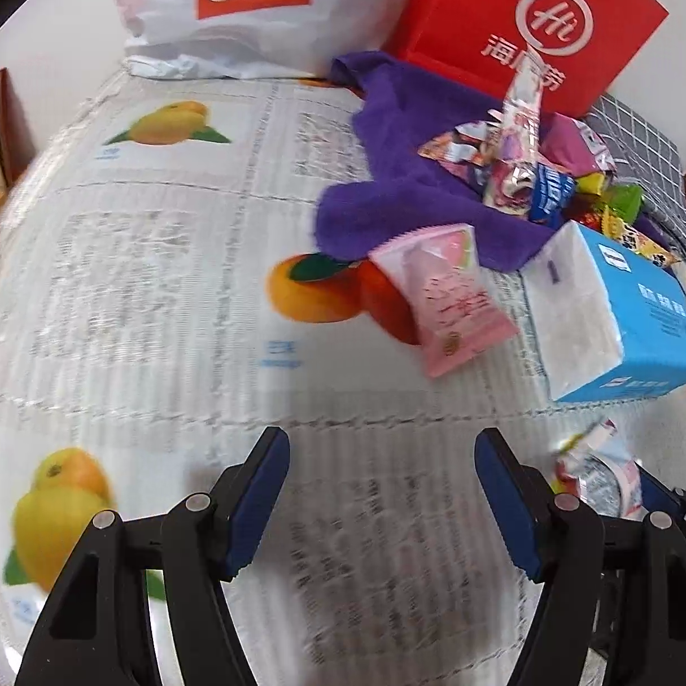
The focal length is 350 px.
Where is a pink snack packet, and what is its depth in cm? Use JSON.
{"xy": [433, 266], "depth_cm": 15.1}
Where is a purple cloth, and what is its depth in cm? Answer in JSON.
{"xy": [411, 103], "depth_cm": 25.9}
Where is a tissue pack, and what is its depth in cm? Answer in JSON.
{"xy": [615, 322], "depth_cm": 13.7}
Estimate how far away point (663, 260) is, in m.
0.218
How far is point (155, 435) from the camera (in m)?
0.105
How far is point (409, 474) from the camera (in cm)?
13.2
